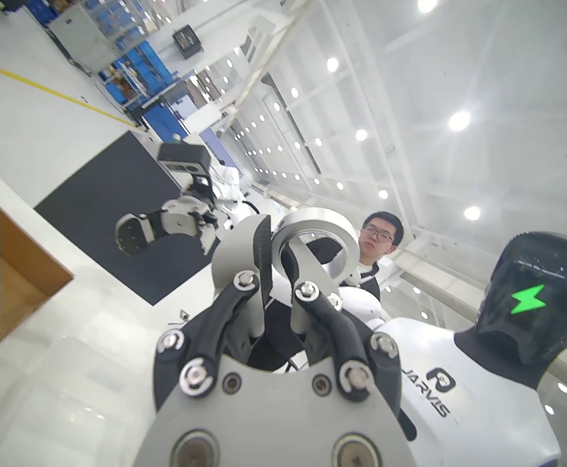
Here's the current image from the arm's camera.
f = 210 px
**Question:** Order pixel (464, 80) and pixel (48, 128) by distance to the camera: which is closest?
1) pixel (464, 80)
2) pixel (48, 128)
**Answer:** 2

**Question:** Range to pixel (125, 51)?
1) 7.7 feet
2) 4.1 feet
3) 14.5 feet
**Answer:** 3

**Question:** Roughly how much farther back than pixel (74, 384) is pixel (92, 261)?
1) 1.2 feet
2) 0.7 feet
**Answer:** 2

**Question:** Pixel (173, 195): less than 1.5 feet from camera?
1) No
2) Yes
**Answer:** 1

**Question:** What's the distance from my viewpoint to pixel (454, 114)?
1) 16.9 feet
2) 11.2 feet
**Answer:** 2

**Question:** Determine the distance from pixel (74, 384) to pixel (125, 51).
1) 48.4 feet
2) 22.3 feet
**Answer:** 2

